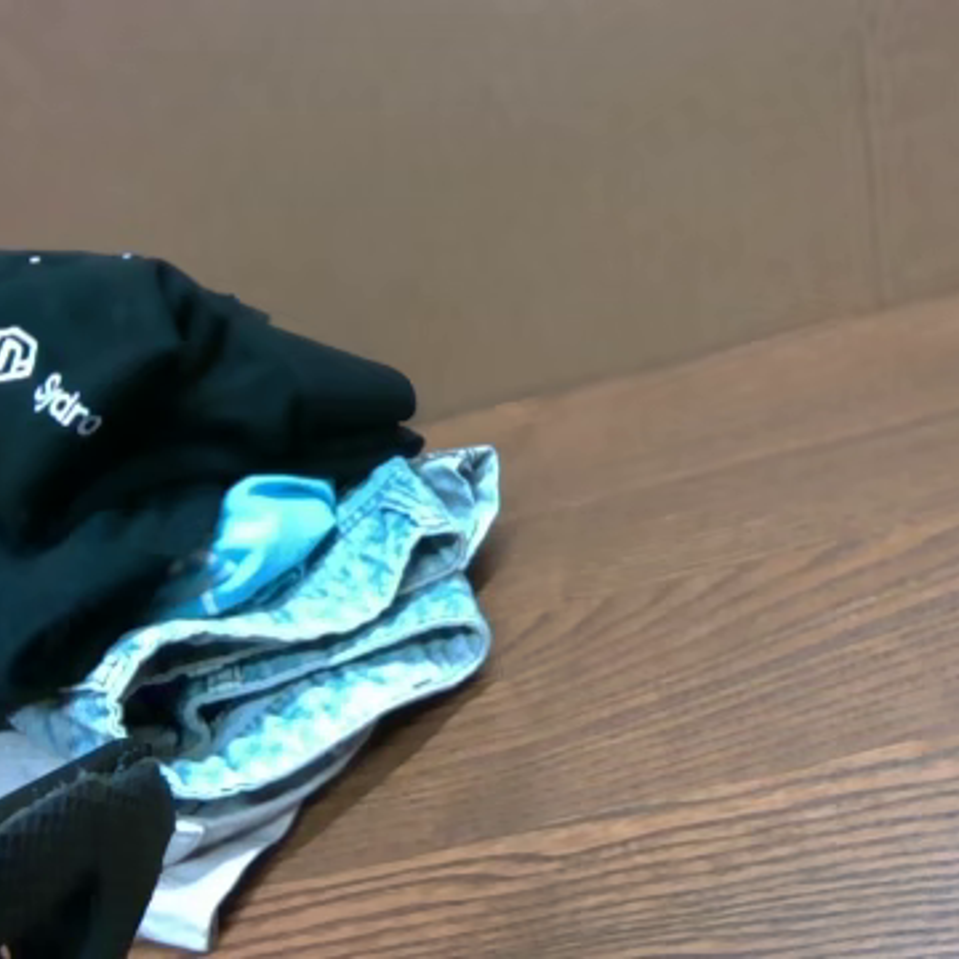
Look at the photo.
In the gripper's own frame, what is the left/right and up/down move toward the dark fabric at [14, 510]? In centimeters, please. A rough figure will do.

left by 20, down by 7

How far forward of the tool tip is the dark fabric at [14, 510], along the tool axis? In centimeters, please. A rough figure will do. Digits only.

20

